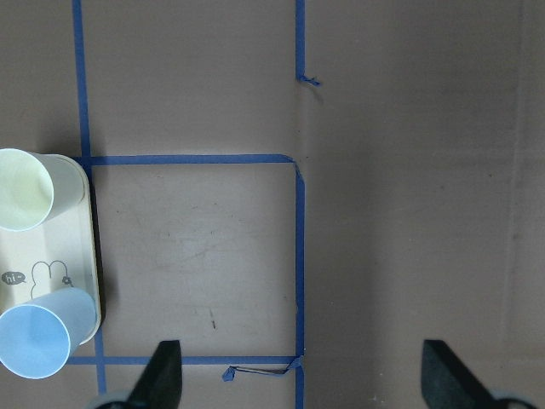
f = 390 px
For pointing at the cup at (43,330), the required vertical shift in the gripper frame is down.
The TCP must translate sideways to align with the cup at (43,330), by 27.5 centimetres left.
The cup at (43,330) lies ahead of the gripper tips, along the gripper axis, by 27.0 centimetres.
